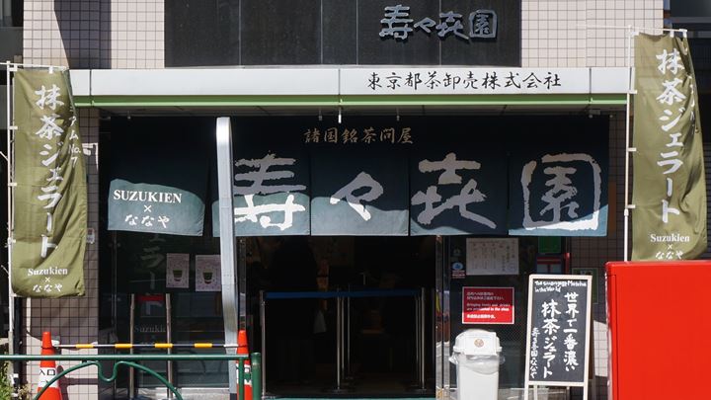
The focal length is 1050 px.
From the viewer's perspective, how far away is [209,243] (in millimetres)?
13883

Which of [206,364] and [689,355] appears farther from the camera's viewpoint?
[206,364]

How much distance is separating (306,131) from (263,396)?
12.1 feet

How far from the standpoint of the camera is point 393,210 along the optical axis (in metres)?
13.1

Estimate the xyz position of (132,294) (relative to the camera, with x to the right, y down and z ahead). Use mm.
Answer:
(-2946, 1254, 13828)

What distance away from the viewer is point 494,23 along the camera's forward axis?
12898 mm

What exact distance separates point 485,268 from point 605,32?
11.1 ft

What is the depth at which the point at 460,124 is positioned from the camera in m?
13.3

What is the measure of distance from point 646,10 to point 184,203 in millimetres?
6245

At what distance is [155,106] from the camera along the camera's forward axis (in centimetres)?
1223

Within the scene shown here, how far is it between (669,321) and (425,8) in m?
4.74

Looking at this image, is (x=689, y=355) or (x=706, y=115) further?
(x=706, y=115)

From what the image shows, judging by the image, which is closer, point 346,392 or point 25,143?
point 25,143

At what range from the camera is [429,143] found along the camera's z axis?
43.4 feet

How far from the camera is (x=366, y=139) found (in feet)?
43.4

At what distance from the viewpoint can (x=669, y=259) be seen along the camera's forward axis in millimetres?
12008

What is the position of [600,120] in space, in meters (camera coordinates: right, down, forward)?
(3.09, -0.99, 13.14)

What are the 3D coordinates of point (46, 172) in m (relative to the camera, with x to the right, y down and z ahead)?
(-3.59, -0.32, 12.16)

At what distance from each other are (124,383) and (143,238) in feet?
6.33

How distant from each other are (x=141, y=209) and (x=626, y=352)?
6.10 m

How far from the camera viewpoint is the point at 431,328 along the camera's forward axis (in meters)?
15.0
